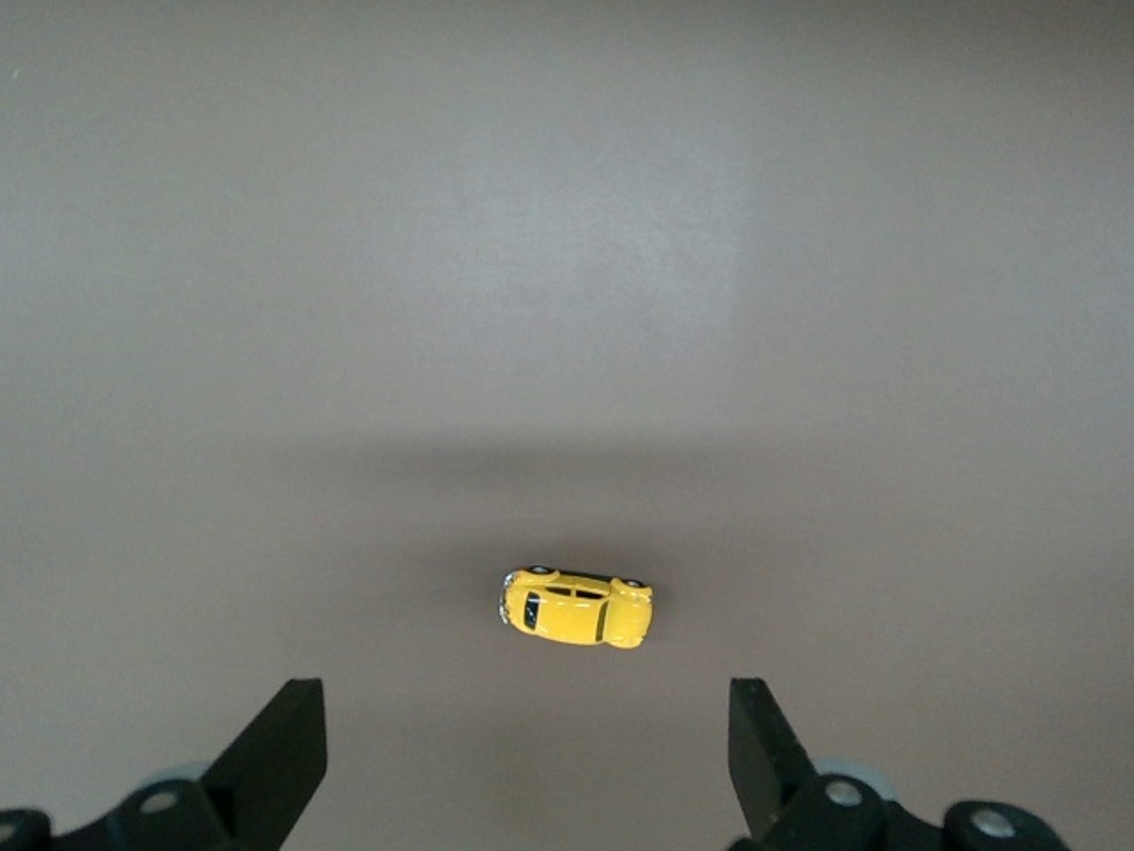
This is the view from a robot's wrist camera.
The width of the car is 0.049 m.
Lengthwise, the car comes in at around 0.108 m.
